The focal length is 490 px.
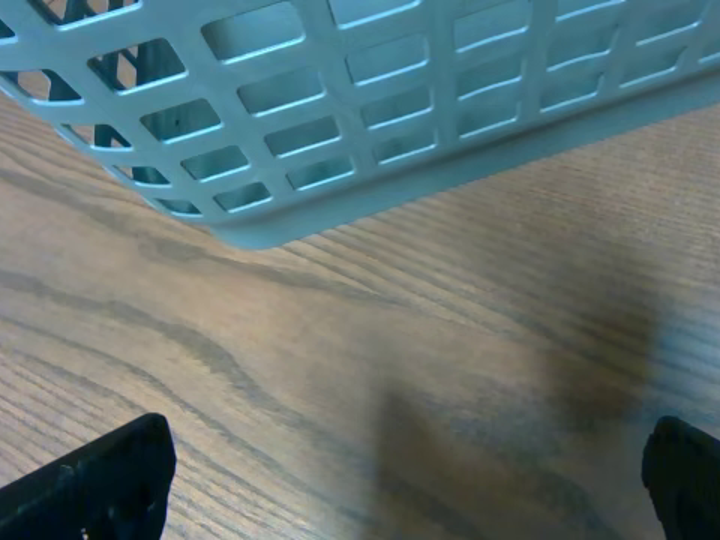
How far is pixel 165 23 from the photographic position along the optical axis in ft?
0.426

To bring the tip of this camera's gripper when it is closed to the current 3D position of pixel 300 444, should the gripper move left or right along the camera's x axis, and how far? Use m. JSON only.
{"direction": "left", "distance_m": 0.032}

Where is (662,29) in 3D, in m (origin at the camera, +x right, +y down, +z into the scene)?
(0.111, -0.089, 0.168)

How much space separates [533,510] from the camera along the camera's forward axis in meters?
0.167

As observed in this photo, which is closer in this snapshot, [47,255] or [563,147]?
[563,147]

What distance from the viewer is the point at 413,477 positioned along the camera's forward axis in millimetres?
182

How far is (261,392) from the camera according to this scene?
0.215m

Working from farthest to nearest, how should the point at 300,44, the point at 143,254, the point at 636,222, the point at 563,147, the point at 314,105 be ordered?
the point at 143,254, the point at 563,147, the point at 636,222, the point at 314,105, the point at 300,44

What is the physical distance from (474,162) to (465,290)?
2.39 inches

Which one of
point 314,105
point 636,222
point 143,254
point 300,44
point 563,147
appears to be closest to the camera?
point 300,44

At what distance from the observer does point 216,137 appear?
0.167 metres

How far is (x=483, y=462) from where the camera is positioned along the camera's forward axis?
179 millimetres

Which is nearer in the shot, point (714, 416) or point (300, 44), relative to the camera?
point (300, 44)

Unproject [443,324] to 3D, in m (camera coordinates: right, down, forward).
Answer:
(0.036, 0.024, 0.210)

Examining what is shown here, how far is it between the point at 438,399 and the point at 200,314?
123 mm

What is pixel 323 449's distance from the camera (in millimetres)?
196

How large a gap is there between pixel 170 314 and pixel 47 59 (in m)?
0.137

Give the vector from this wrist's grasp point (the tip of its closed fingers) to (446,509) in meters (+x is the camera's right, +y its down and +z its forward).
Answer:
(0.023, 0.053, 0.079)

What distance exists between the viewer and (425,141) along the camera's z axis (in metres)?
0.196

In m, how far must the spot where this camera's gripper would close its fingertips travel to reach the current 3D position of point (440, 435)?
0.100

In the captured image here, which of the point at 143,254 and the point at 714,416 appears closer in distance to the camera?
the point at 714,416

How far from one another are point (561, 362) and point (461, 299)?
0.050 m

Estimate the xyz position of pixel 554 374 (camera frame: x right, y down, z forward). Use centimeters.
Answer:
(7.8, 4.2, 18.8)

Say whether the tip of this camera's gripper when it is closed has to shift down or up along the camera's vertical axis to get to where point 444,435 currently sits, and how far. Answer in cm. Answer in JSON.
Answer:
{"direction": "down", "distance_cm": 3.1}

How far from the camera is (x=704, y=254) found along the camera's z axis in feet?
0.643

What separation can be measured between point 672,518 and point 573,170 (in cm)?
18.6

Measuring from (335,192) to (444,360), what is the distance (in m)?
0.088
